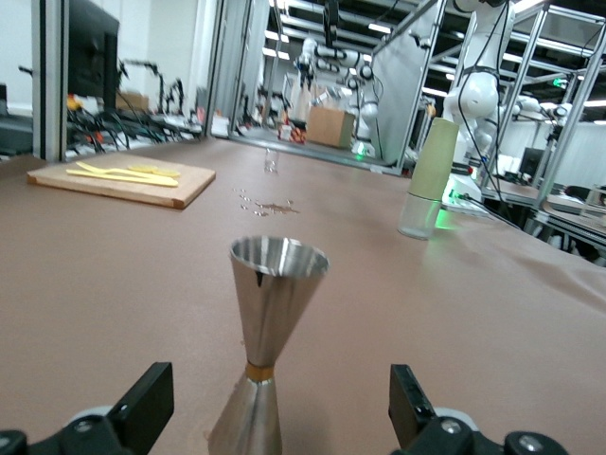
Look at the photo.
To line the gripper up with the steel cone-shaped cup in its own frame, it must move 34 mm up.
